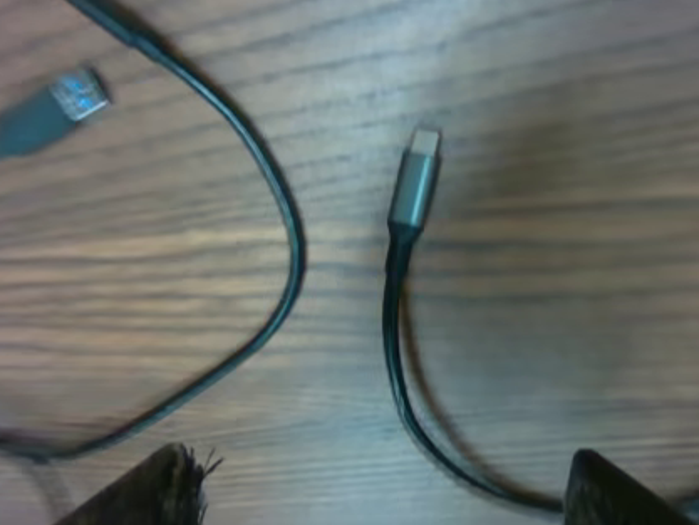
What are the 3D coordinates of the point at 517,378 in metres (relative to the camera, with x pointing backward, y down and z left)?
(-0.178, 0.039, -0.057)

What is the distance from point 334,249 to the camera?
0.583 ft

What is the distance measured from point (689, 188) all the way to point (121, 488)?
0.513 ft

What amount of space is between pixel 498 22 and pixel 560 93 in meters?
0.026

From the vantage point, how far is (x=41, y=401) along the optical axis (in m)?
0.226

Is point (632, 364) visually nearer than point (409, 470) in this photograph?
Yes

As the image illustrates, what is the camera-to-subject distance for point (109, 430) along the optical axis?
22.3cm

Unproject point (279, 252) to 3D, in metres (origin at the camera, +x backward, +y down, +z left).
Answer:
(-0.182, -0.003, 0.023)

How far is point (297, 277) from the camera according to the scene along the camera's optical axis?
7.14 inches

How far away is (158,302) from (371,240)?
0.081 meters

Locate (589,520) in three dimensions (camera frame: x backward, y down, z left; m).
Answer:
(-0.080, 0.040, -0.037)

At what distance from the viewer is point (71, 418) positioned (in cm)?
22.5

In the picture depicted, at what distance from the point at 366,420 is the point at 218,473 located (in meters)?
0.068

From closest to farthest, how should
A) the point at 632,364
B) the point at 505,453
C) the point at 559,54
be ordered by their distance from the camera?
the point at 559,54 → the point at 632,364 → the point at 505,453

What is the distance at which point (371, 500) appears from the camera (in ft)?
0.680

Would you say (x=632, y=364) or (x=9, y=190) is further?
(x=9, y=190)

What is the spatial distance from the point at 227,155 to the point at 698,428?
0.583 ft

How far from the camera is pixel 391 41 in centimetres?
15.4

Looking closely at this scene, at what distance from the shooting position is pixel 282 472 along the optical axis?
0.211 meters

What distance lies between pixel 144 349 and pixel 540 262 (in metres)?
0.144

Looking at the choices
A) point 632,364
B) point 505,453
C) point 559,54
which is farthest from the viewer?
point 505,453

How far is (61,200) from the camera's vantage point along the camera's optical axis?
0.635 ft

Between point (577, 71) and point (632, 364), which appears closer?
point (577, 71)
